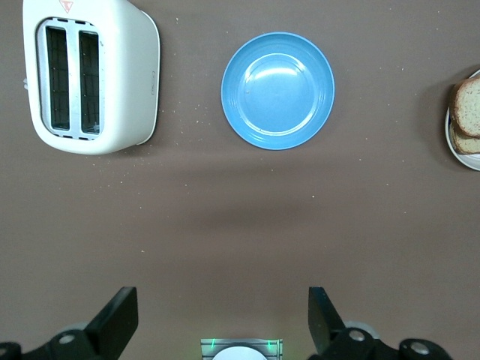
Looking through the camera, the white toaster near (89, 70) is about 15.8 inches away.
For the blue plate near (278, 89), the width is 7.9 inches.
